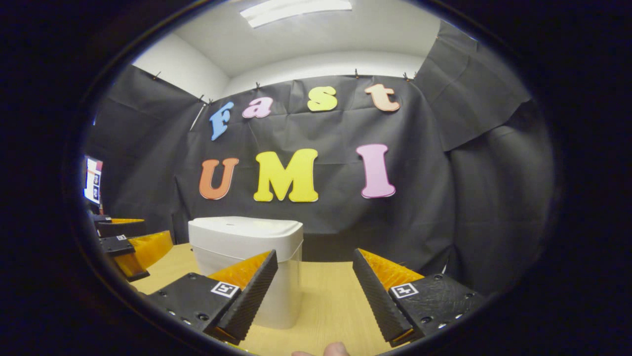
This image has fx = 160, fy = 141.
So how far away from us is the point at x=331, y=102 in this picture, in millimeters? 846 millimeters
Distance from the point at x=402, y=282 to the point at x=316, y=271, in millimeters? 612 millimeters
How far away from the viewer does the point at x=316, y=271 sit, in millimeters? 575 millimeters
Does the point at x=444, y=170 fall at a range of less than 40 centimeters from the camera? no
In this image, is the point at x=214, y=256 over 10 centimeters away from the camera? yes
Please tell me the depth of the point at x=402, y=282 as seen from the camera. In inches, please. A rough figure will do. 3 inches
